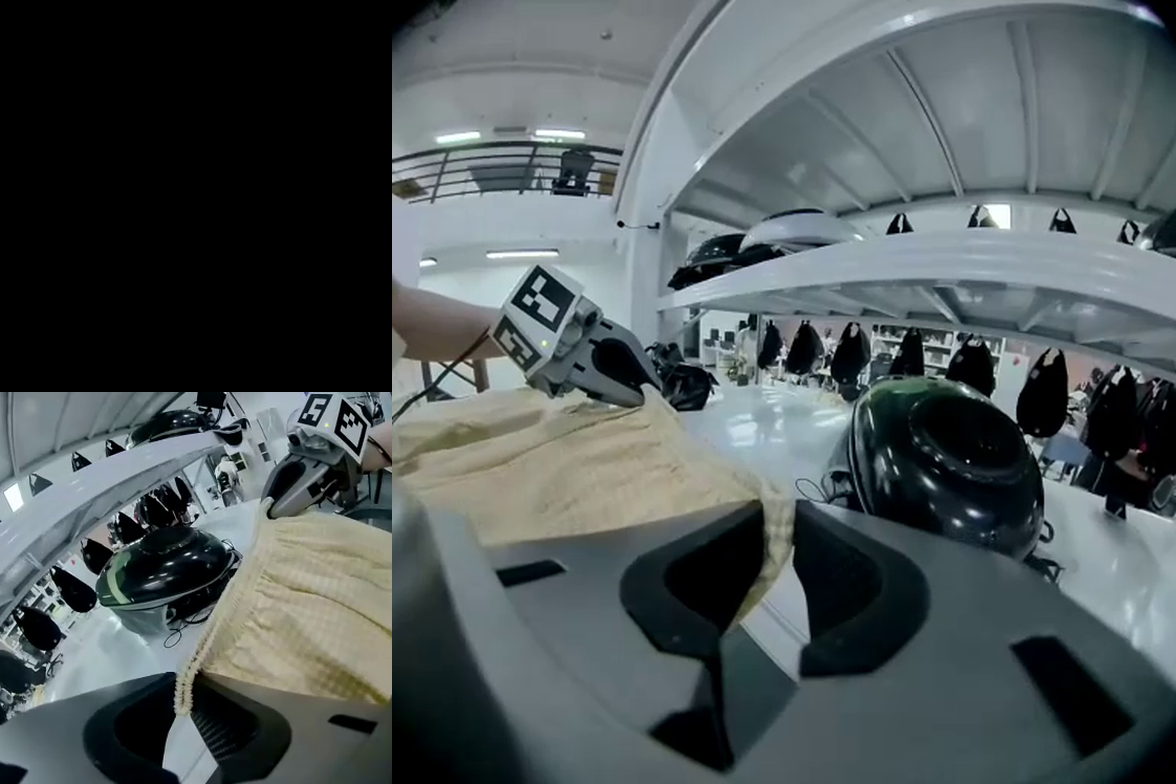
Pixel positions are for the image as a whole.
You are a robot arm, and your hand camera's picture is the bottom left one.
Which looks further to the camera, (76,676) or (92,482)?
(76,676)

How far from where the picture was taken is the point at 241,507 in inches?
40.58

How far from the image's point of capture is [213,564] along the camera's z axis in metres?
0.439

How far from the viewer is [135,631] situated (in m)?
0.471

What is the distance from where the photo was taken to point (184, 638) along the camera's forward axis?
1.446 feet

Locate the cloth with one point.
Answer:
(337, 606)

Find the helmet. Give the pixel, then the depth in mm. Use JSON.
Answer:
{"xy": [166, 570], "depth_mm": 405}

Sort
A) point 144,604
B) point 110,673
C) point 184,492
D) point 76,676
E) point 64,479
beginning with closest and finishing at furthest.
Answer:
point 64,479 < point 144,604 < point 110,673 < point 76,676 < point 184,492

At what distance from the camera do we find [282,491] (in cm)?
20.8

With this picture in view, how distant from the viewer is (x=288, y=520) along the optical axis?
0.624 feet

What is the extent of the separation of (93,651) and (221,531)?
2.946ft

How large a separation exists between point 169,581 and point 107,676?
1.343 ft

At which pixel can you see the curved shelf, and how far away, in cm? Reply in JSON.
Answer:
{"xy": [87, 501], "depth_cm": 17.6}

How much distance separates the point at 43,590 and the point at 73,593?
4.297m

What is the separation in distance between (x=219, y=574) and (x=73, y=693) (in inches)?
28.39

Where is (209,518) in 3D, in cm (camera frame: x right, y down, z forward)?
(10.4, -52.5, 115.1)

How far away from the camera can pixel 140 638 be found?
53.1cm

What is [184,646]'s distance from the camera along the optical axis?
1.386ft

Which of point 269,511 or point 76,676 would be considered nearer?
point 269,511

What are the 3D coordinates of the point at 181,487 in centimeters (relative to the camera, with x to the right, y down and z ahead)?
(-9.7, -78.6, 113.1)
